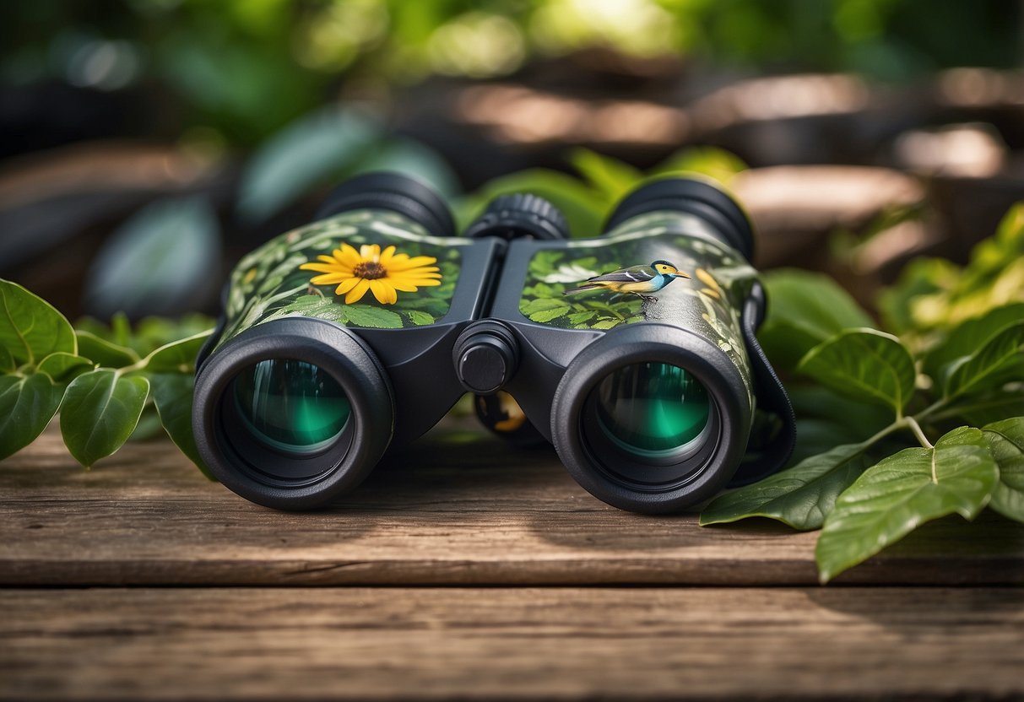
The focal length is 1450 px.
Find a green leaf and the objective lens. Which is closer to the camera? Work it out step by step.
Green leaf: pixel (907, 499), depth ≈ 30.5 cm
Objective lens: pixel (291, 405), depth ≈ 34.4 cm
Depths: 30.5 < 34.4
Answer: green leaf
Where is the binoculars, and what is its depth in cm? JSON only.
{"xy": [500, 341], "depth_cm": 33.5}
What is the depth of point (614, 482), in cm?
33.7
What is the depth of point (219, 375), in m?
0.329
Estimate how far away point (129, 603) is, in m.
0.308
